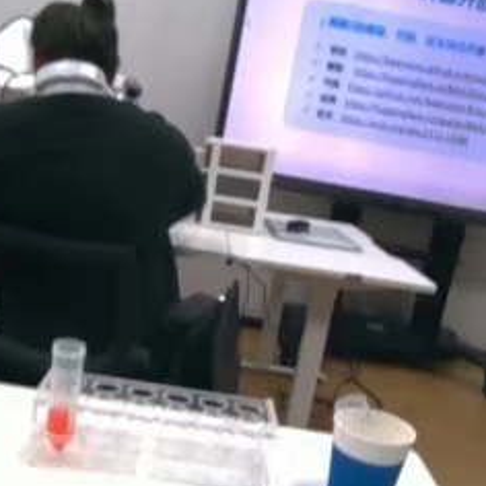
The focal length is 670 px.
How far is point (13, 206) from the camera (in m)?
1.331
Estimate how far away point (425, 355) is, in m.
3.412
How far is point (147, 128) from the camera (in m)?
1.334
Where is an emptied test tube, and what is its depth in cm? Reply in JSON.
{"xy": [66, 349], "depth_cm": 64.4}
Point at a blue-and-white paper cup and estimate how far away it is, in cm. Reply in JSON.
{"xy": [373, 435], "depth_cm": 65.0}
